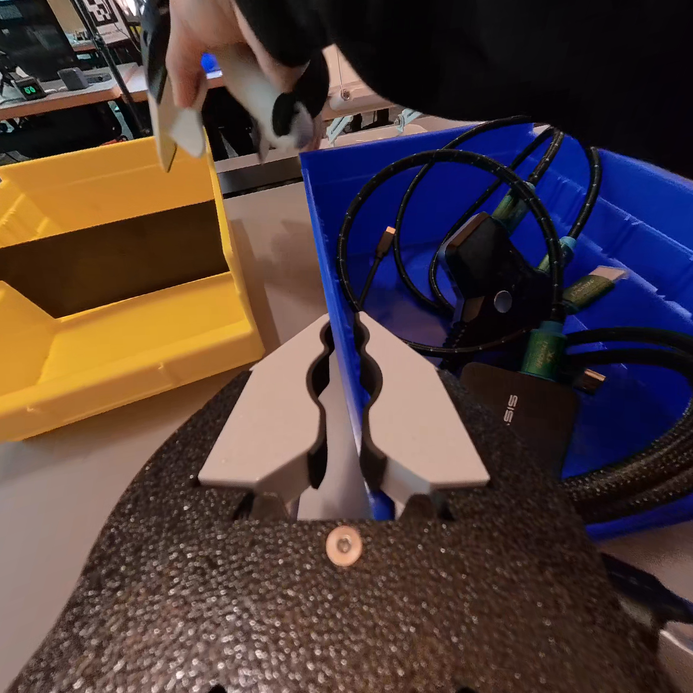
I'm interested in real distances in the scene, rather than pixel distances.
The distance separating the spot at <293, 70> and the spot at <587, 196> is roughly 202 millimetres.
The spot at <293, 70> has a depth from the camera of 184 millimetres.
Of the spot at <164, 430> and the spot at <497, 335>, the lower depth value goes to the spot at <497, 335>.
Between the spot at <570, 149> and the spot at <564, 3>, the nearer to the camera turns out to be the spot at <564, 3>.
